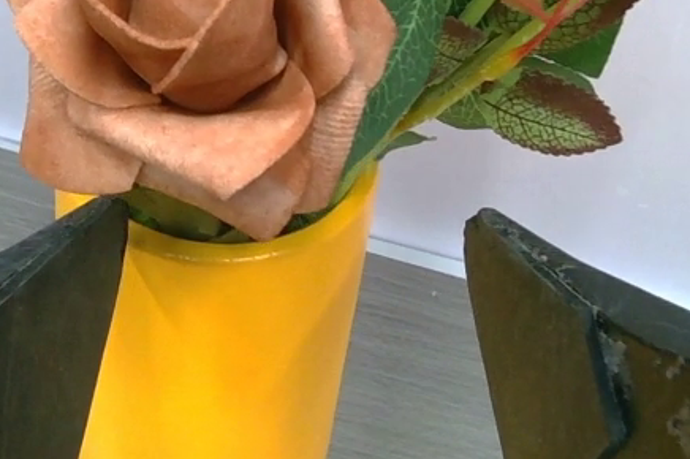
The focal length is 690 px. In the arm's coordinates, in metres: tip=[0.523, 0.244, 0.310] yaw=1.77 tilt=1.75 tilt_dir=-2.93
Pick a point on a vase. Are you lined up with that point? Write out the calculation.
Vase: at (214, 404)
Where the gripper would land if lowered straight down: (278, 324)
Offset right in the picture ~ -0.015 m
Offset up in the picture ~ 0.000 m
Picture right, in the arm's axes = (cos(yaw), sin(yaw)) = (cos(1.77), sin(1.77)) = (-0.198, 0.980)
Picture up, in the arm's axes = (-sin(yaw), cos(yaw)) = (-0.980, -0.198)
Move = offset right * picture right + offset up * picture up = -0.015 * (-0.198, 0.980) + 0.000 * (-0.980, -0.198) = (0.003, -0.015) m
New position = tip + move = (0.523, 0.244) + (0.003, -0.015) = (0.526, 0.229) m
Length of the move = sqrt(0.003**2 + (-0.015)**2) = 0.015 m
Lined up (within 0.02 m)? 0.015 < 0.02, so yes
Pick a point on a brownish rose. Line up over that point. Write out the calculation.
Brownish rose: at (204, 27)
Where the gripper would land if lowered straight down: (278, 324)
Offset right in the picture ~ -0.016 m
Offset up in the picture ~ -0.032 m (measured parallel to the ground, though from here the point appears above the landing spot)
Picture right, in the arm's axes = (cos(yaw), sin(yaw)) = (cos(1.77), sin(1.77)) = (-0.198, 0.980)
Picture up, in the arm's axes = (-sin(yaw), cos(yaw)) = (-0.980, -0.198)
Move = offset right * picture right + offset up * picture up = -0.016 * (-0.198, 0.980) + (-0.032) * (-0.980, -0.198) = (0.035, -0.009) m
New position = tip + move = (0.523, 0.244) + (0.035, -0.009) = (0.558, 0.235) m
Length of the move = sqrt(0.035**2 + (-0.009)**2) = 0.036 m
Already lined up (within 0.02 m)? 0.036 >= 0.02, so no
